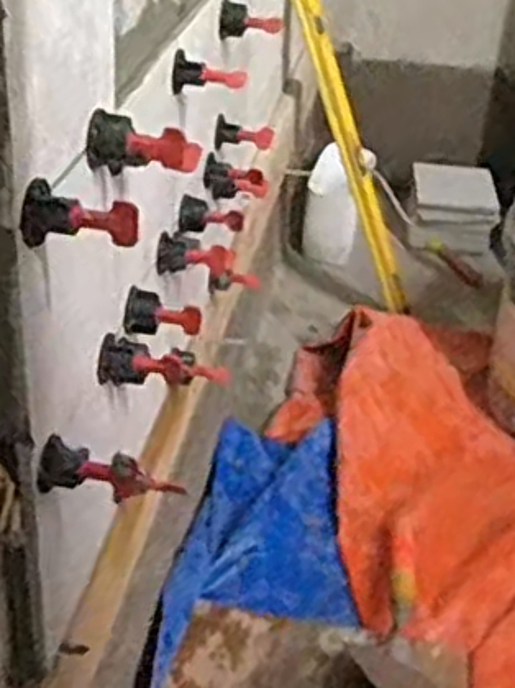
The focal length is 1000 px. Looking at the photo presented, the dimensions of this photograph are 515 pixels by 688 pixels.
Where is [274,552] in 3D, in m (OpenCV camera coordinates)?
(0.021, 0.246, 1.193)

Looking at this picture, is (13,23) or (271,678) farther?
(271,678)

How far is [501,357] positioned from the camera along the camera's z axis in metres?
1.42

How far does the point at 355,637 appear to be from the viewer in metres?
1.09

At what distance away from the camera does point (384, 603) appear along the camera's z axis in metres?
1.15

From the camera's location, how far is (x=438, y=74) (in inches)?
75.68

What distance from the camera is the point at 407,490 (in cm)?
129.0

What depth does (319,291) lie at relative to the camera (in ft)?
5.68

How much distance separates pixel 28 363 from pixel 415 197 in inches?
60.83

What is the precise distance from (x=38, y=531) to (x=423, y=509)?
792 millimetres

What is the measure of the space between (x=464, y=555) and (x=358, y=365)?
0.33 metres

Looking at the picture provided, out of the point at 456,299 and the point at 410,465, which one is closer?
the point at 410,465

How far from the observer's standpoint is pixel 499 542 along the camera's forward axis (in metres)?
1.24

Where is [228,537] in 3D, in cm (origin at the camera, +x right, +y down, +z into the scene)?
(-3.3, 22.8, 118.7)

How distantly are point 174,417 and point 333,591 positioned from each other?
14.29 inches

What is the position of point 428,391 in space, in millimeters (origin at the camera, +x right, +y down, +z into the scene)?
(251, 69, 1452)

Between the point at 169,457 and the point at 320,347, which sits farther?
the point at 320,347

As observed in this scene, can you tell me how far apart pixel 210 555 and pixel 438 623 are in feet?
0.88

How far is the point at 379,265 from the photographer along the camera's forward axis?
1626mm

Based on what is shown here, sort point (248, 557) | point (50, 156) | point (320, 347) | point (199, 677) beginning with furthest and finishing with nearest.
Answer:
point (320, 347) → point (248, 557) → point (199, 677) → point (50, 156)

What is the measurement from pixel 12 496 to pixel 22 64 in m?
0.22

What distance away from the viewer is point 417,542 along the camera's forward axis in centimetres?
121.2

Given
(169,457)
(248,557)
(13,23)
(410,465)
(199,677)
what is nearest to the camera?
(13,23)
